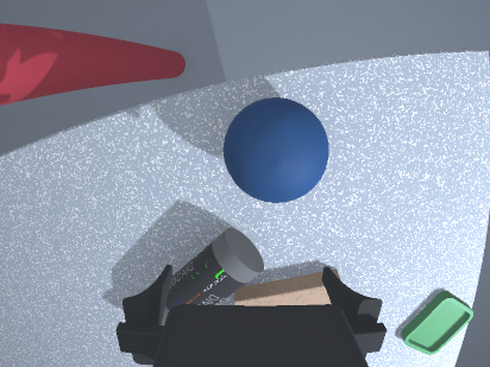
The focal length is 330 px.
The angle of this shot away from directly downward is 19°.
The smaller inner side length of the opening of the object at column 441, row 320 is 56 mm.
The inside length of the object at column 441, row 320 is 66 mm.
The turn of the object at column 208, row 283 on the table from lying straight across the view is 45°.
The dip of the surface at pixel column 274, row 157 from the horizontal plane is 9°.
